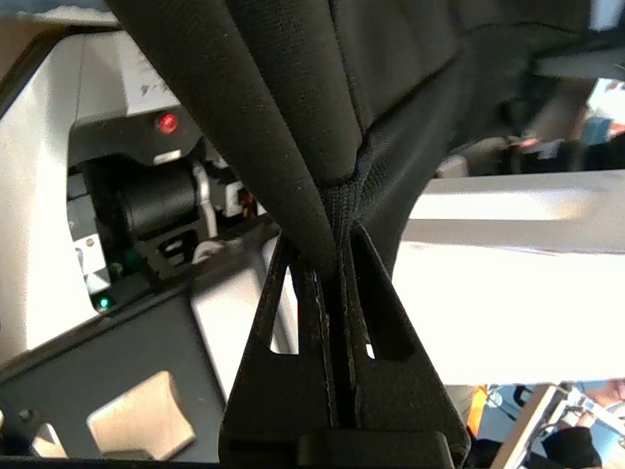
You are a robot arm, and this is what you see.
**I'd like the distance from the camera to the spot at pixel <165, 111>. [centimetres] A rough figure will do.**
58 cm

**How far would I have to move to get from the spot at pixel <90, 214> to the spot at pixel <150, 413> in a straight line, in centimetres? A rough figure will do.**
42 cm

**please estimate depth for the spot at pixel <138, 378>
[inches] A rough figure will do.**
10 in

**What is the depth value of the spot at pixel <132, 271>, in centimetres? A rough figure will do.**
73 cm

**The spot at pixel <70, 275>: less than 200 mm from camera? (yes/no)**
no

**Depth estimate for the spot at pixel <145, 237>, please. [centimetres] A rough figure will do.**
69 cm

